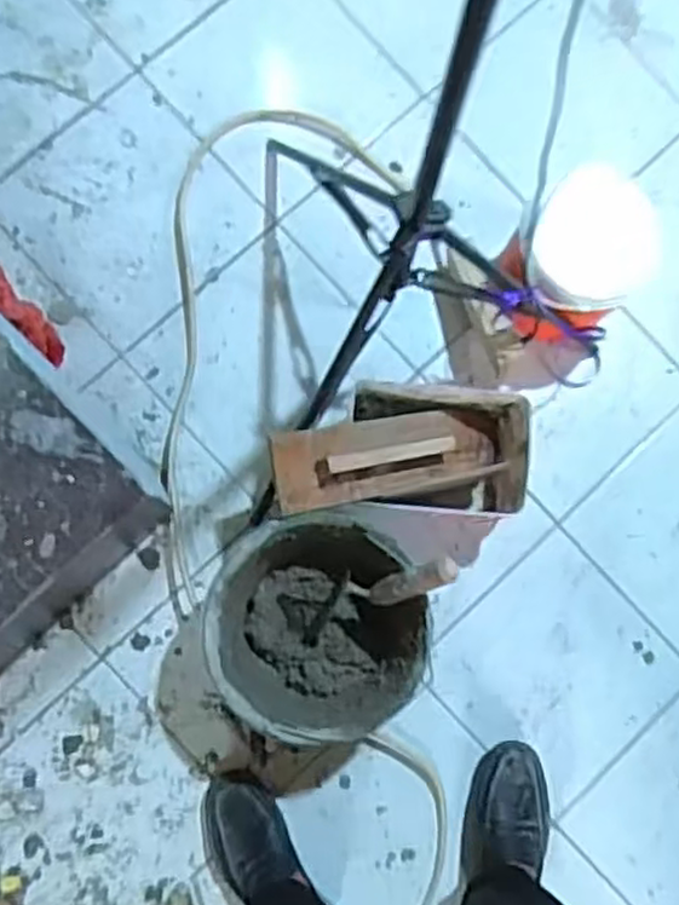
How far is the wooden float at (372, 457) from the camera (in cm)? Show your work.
Opposite edges: (272, 475), (491, 440)
True size ≈ 29.0 cm
Size in the image = √((491 - 272)² + (475 - 440)²) = 222 px
Focal length ≈ 860 px
Depth = focal length × true size / size in the image = 860 × 29.0 / 222 = 112.3 cm
